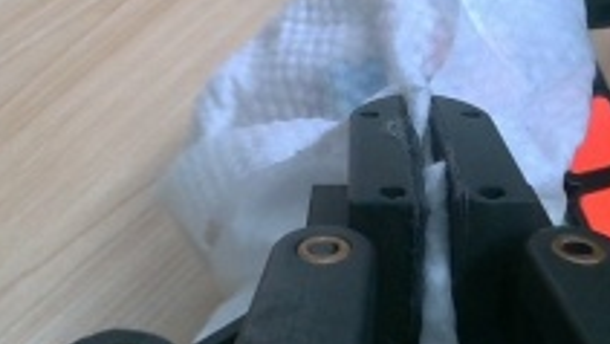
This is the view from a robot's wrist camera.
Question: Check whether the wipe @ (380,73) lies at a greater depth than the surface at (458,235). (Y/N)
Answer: Y.

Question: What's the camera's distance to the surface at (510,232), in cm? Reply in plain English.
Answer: The depth of the surface at (510,232) is 7.5 cm.

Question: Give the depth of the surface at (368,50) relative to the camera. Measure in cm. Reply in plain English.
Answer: Seen from the camera, the surface at (368,50) lies at a depth of 11.2 cm.

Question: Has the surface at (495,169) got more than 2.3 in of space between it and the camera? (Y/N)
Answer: Y.

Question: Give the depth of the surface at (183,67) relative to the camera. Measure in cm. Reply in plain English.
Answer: Measured from the camera, the surface at (183,67) is 23.2 cm away.

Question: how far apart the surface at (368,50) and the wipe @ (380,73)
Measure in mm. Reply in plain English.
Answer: distance from the surface at (368,50) to the wipe @ (380,73) is roughly 5 mm

